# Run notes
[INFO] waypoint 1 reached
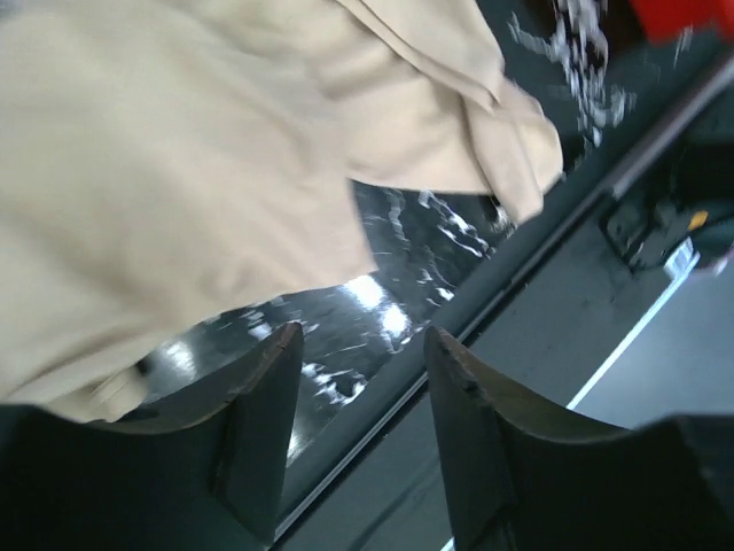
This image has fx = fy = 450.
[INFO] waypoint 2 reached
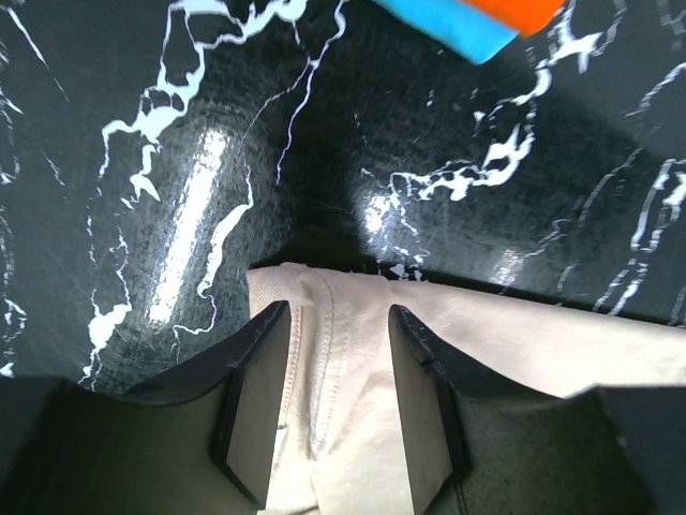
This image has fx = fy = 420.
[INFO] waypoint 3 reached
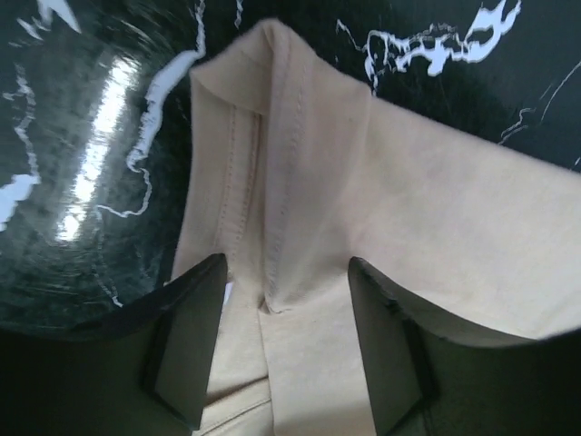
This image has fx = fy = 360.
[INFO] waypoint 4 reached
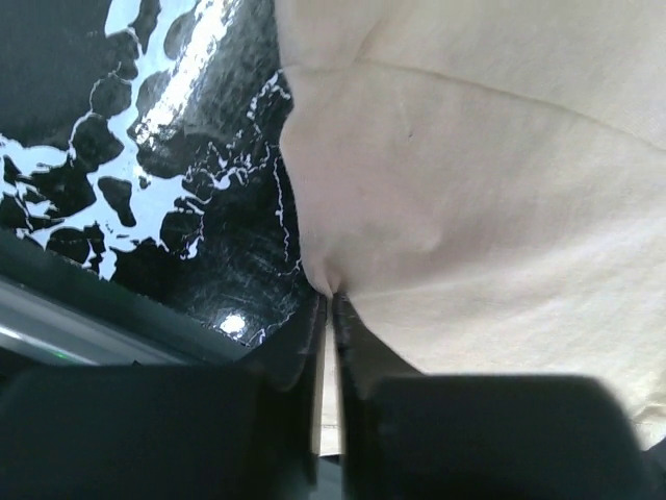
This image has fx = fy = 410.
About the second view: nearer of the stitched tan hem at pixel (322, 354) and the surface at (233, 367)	surface at (233, 367)
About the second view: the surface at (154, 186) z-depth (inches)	7
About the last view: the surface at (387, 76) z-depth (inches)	5
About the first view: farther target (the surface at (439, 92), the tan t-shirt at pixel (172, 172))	surface at (439, 92)
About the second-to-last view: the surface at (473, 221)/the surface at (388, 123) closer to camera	surface at (388, 123)
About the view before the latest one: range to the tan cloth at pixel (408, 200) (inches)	6
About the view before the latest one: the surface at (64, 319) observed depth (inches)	6
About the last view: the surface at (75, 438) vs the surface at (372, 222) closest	surface at (75, 438)
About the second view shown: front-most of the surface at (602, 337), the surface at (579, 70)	surface at (579, 70)
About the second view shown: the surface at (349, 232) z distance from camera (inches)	7
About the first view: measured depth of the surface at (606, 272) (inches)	16
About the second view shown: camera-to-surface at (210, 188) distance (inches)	7
